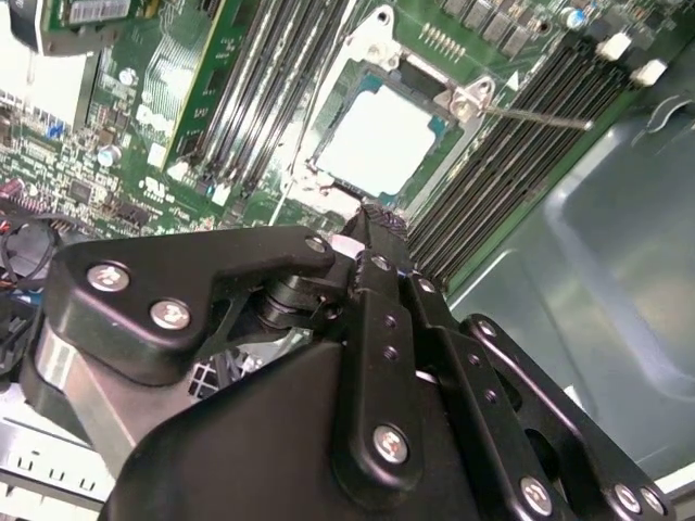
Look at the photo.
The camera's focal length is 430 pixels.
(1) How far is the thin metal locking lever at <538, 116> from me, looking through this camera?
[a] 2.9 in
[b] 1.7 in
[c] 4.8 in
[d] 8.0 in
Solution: [d] 8.0 in
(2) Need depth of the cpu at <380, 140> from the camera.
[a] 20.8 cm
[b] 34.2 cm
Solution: [a] 20.8 cm
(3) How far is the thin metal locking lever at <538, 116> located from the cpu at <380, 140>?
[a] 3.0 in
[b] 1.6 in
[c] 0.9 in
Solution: [a] 3.0 in
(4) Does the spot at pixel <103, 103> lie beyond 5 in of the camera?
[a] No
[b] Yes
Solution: [b] Yes
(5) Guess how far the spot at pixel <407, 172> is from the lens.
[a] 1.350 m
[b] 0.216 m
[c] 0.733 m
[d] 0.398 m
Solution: [b] 0.216 m
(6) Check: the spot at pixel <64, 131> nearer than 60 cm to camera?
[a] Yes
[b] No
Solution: [a] Yes
